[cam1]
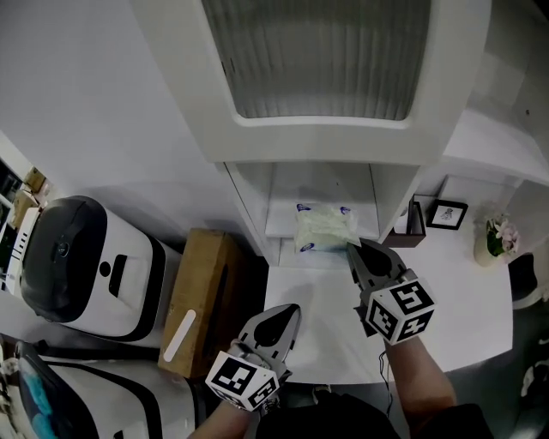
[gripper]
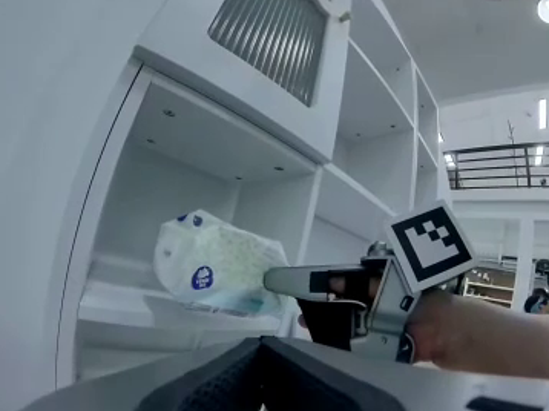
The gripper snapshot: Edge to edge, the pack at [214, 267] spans 3 in.
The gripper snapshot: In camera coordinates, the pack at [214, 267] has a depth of 8 in.
